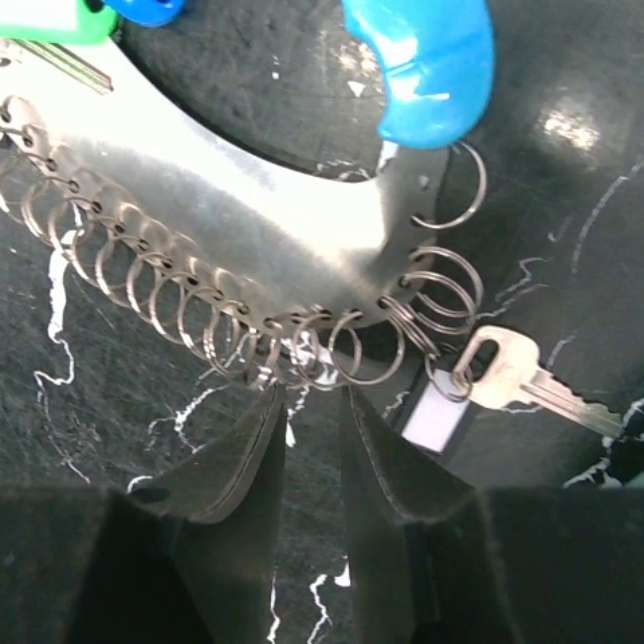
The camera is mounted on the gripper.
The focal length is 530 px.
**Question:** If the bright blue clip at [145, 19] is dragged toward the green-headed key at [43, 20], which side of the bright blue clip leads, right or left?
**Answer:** left

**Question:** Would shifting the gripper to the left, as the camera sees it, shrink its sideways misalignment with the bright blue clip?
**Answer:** yes

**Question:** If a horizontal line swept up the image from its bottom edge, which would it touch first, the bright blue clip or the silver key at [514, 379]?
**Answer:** the silver key

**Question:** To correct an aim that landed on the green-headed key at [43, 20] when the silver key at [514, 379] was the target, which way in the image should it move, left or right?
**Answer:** right

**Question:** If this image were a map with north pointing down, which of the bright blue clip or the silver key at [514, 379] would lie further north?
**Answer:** the silver key

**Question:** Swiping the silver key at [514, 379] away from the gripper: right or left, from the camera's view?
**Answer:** right

